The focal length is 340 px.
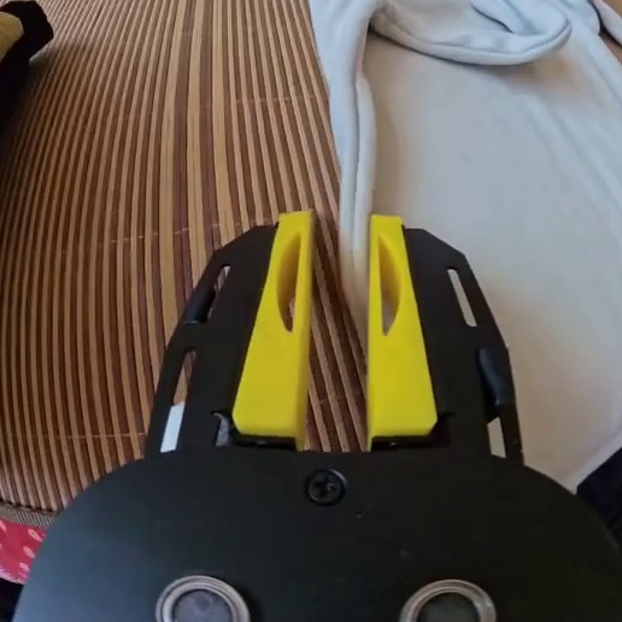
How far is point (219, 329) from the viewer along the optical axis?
0.279 feet

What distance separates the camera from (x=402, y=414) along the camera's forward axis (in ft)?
0.229

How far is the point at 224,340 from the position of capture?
0.273 ft

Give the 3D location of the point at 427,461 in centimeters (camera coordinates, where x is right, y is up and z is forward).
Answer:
(2.0, -2.7, 5.7)

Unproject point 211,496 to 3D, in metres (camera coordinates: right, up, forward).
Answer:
(-0.017, -0.032, 0.054)

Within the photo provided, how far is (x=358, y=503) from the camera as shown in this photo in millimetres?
53

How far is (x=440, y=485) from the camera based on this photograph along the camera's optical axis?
5.3 centimetres

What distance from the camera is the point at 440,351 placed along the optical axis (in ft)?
0.257

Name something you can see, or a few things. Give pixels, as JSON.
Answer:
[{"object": "white long sleeve", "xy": [529, 151]}, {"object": "striped bed mat", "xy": [156, 115]}]

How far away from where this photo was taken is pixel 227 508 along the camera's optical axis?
0.053 meters

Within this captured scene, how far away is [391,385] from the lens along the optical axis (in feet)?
0.244
